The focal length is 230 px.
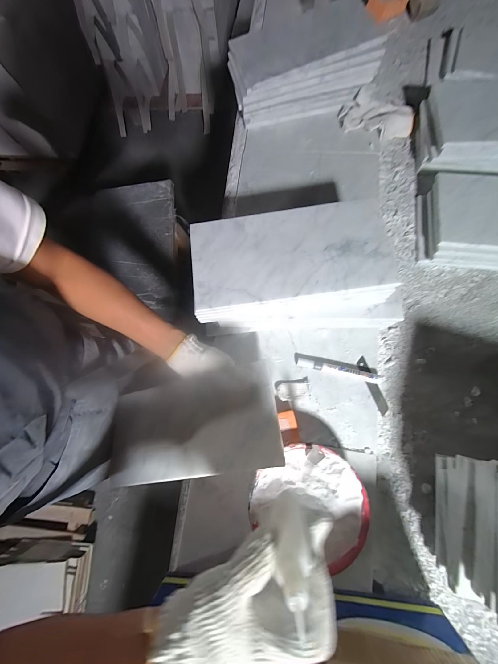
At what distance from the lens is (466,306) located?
44.2 cm

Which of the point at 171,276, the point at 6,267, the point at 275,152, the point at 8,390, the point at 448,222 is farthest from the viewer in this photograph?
the point at 171,276

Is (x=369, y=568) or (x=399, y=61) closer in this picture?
(x=369, y=568)

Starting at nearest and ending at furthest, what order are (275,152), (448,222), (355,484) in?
(355,484) → (448,222) → (275,152)

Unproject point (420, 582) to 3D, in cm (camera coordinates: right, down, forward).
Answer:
(26.5, 38.8, 35.7)

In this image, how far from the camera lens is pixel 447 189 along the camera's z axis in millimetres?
437

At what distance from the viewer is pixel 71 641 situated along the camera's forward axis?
201 mm

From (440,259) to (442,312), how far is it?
3.91 inches

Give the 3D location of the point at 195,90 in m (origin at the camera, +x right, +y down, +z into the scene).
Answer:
(-0.325, -1.469, 1.405)

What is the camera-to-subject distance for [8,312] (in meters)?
0.204

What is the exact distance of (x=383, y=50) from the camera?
49.3 centimetres

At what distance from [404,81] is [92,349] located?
93.5 centimetres

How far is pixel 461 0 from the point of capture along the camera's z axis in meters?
0.625

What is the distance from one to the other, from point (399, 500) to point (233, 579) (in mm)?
346

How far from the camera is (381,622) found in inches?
11.98

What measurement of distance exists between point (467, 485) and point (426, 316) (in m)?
0.274

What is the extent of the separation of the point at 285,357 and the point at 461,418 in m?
0.319

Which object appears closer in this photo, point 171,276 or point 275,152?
point 275,152

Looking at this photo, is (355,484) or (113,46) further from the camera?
(113,46)

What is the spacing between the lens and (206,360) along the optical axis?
35.5cm

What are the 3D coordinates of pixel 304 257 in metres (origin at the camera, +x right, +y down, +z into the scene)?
(0.085, -0.115, 0.357)

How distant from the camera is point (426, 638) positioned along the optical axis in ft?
0.946

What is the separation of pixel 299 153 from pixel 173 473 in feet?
2.291
